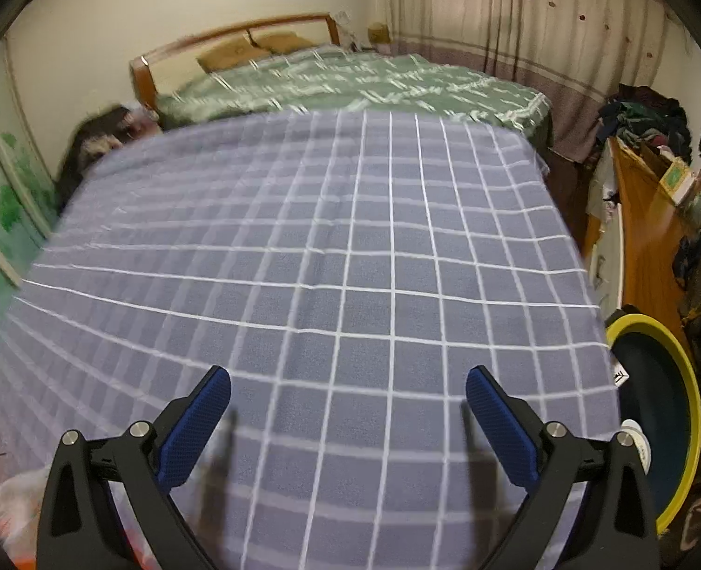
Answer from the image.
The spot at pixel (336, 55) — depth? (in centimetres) 173.2cm
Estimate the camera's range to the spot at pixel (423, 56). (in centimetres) 215.6cm
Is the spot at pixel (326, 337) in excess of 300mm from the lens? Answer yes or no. no
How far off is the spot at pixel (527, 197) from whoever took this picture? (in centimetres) 19.1cm
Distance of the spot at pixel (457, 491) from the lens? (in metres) 0.091m
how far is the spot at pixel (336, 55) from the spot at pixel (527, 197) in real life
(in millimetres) 2346mm
